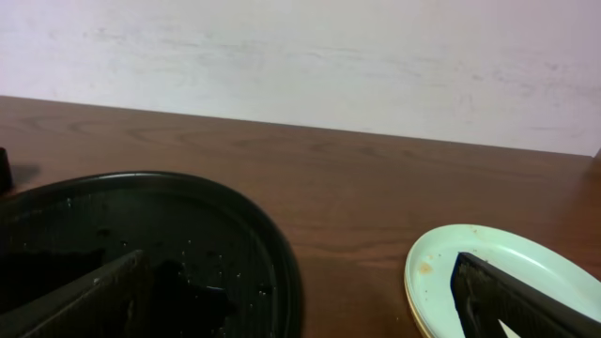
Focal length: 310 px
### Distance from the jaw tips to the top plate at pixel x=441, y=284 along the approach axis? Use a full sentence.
Ignoring sideways offset, the top plate at pixel x=441, y=284 is ahead of the fingertips along the gripper's axis by 14.3cm.

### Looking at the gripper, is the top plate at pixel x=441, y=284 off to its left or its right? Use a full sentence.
The lateral correction needed for the top plate at pixel x=441, y=284 is to the right.

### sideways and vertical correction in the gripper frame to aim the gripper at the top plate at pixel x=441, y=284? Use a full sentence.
The in-plane displacement from the gripper axis to the top plate at pixel x=441, y=284 amounts to 13.4cm right and 14.8cm down.

